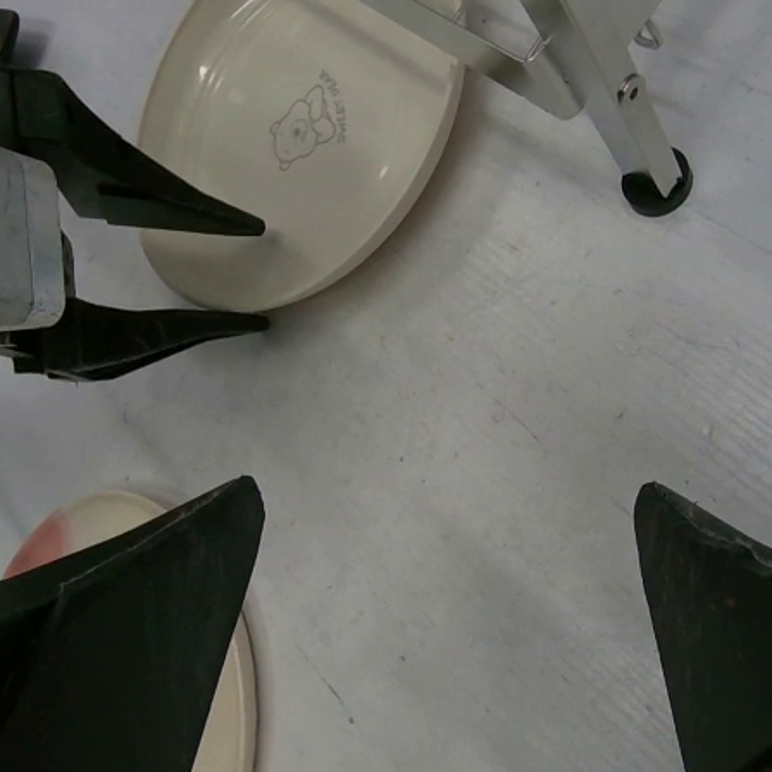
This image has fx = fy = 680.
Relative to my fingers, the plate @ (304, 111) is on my left.
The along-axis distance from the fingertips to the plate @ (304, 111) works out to 24.1 cm.
